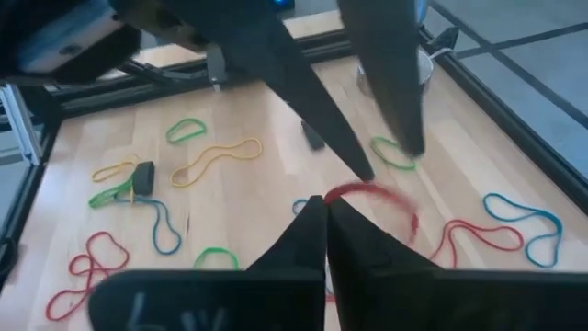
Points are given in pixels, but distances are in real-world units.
What distance separates point 127,215 from point 49,280? Reply in plain English.
Answer: From point 127,215 to point 49,280 it is 111 millimeters.
Find the distance between point 564,248 and the camera. Reply in plain English.
Answer: Point 564,248 appears at a camera distance of 336 millimeters.
Which lies at a shorter distance from the camera: point 290,50 or point 127,215? Reply in plain English.
Answer: Of point 290,50 and point 127,215, the one in front from the camera's view is point 290,50.
Could you estimate how far point 49,280 is from the camera? Reply in plain English.
Answer: In this image, the depth of point 49,280 is roughly 364 millimeters.
